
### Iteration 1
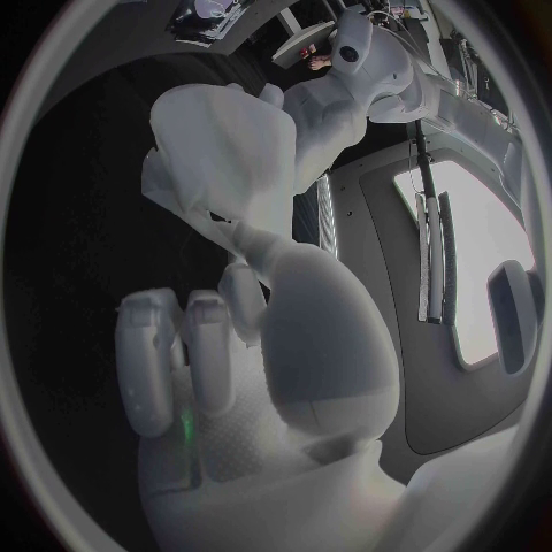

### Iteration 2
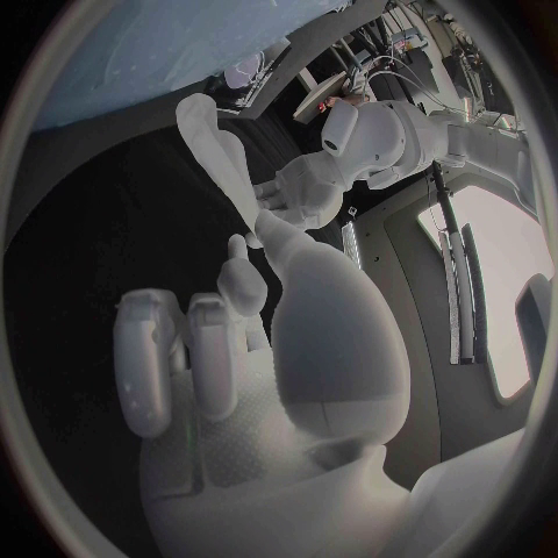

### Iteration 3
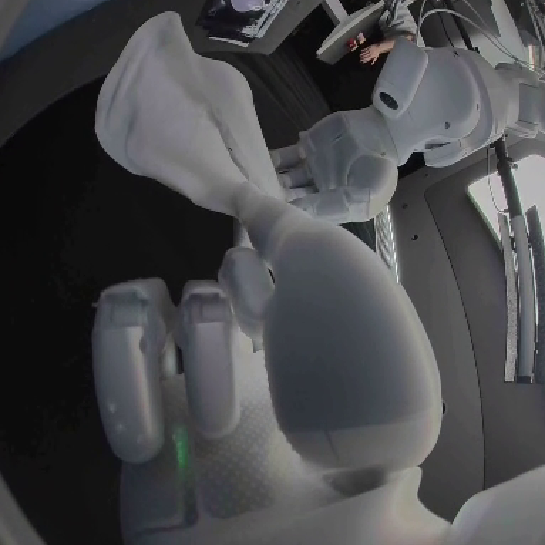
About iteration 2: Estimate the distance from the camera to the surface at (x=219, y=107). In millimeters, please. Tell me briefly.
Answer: 284 millimetres.
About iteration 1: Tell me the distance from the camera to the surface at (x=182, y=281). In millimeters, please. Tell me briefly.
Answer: Its depth is about 508 millimetres.
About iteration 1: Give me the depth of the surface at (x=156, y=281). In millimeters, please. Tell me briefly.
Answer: Roughly 420 millimetres from the viewpoint.
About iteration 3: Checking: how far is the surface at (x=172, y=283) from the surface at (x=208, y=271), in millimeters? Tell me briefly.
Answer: Approximately 123 millimetres.
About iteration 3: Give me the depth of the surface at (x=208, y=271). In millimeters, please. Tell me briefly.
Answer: Approximately 580 millimetres.
